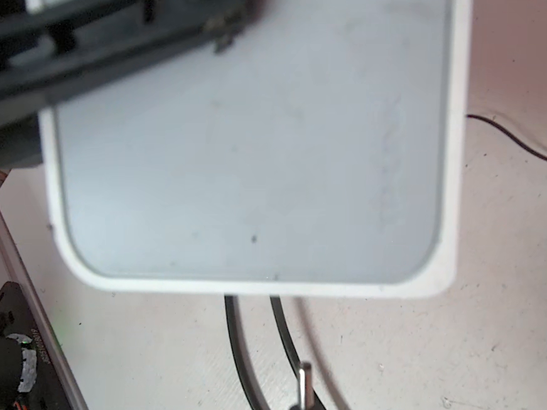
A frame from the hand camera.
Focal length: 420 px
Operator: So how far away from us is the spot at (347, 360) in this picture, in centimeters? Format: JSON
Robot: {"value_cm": 24.1}
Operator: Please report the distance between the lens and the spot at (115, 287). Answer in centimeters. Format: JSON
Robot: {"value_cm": 7.6}
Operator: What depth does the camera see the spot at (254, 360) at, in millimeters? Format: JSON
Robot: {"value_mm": 276}
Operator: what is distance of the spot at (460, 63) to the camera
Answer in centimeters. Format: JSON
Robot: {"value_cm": 6.2}
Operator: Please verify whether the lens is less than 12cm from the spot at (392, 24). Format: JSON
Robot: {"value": true}
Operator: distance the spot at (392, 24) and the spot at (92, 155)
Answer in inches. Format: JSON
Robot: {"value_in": 2.1}
